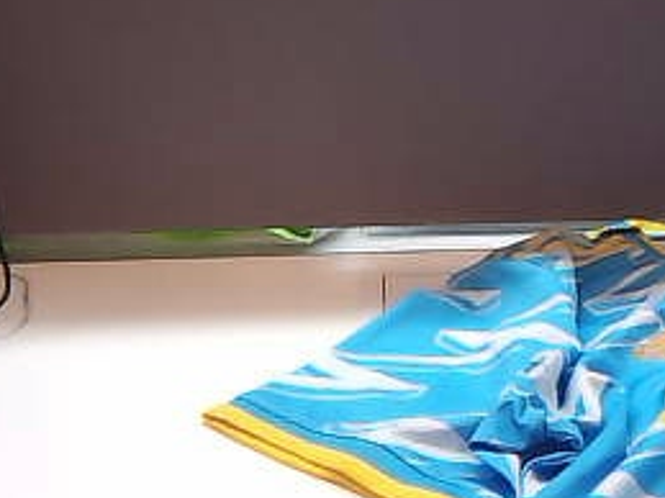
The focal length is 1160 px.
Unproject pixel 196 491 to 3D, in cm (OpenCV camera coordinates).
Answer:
(-5.9, 10.8, 53.4)

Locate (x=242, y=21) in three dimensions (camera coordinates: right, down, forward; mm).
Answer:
(-54, -141, 740)

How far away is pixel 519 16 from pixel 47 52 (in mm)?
292

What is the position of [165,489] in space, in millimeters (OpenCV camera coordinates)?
(-73, 107, 539)

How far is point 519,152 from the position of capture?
76.9 centimetres

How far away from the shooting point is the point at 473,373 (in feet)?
2.024

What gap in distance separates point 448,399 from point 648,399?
4.00 inches

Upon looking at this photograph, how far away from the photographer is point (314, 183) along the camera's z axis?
0.788 meters

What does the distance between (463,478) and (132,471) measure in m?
0.153

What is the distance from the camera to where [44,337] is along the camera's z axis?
71.2 cm

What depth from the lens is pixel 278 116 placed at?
0.768 meters

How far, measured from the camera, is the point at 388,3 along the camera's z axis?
0.728m

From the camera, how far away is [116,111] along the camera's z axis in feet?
2.538

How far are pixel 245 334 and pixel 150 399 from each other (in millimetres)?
86

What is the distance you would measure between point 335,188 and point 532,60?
15.8cm

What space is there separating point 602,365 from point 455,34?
0.243m

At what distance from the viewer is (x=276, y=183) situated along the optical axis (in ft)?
2.592

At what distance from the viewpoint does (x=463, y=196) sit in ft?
2.580
